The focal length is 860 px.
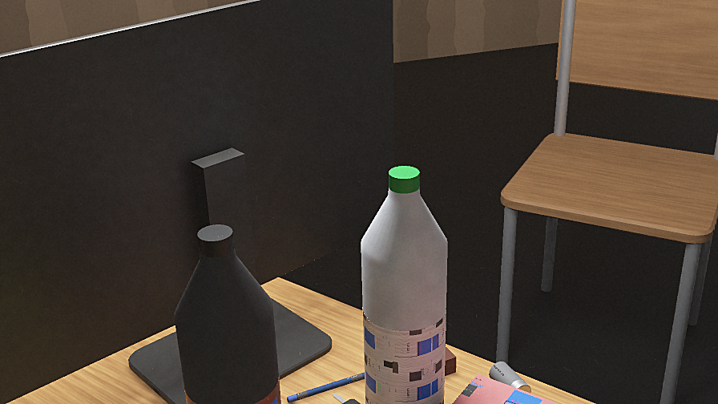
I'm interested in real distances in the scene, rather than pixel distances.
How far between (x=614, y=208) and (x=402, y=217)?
1.076m

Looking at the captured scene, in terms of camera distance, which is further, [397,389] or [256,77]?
[256,77]

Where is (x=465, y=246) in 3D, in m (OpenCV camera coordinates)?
(0.324, 0.135, 2.587)

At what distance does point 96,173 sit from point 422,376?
39.6cm

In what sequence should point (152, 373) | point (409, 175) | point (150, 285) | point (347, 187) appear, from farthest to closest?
point (347, 187) → point (152, 373) → point (150, 285) → point (409, 175)

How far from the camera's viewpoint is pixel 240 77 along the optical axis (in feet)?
3.144

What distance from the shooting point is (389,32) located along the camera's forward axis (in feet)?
3.591

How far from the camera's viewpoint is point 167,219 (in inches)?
37.52

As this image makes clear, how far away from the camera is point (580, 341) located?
2.141 metres

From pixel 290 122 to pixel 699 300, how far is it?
1.512m

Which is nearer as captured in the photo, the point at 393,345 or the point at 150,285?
the point at 393,345

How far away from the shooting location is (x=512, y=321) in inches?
87.65

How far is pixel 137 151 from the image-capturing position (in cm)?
89.9

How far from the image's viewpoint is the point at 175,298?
99.6 cm

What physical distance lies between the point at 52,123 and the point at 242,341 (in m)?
0.290

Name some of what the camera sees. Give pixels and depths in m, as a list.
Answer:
- bottle (226, 329): 0.729 m
- pen (325, 387): 1.019 m

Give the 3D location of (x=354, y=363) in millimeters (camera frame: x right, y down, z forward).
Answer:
(-6, 202, 1070)

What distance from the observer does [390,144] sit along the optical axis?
3.820ft
